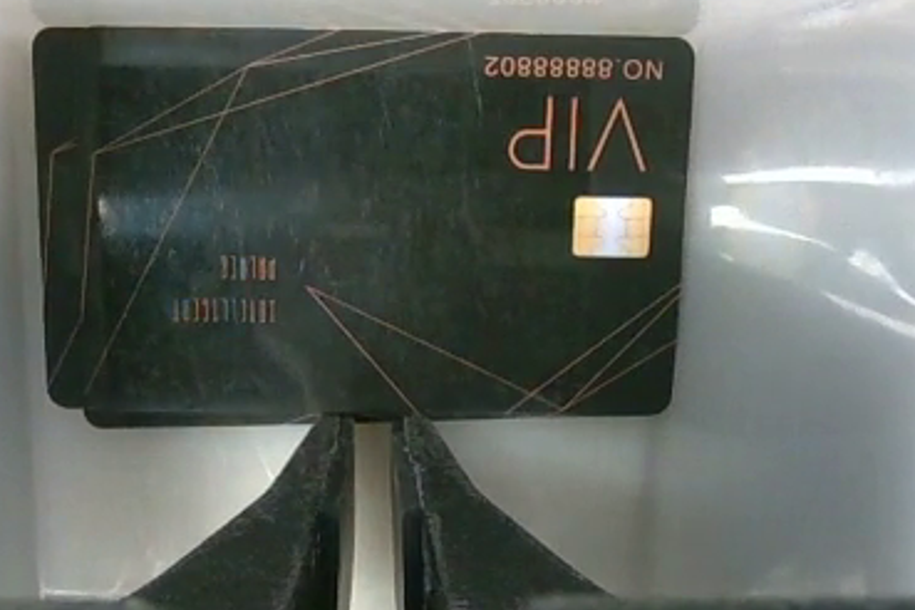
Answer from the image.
Operator: Before I do anything, I need to know how wide the black VIP card is. I need it in centimetres.
Robot: 5.6 centimeters
Operator: Next: overall length of the black VIP card. I need it in centimetres.
Robot: 9.3 centimeters
Operator: Tell me the distance from the viewpoint to the black VIP card. I need it in centimetres.
Robot: 14.2 centimeters
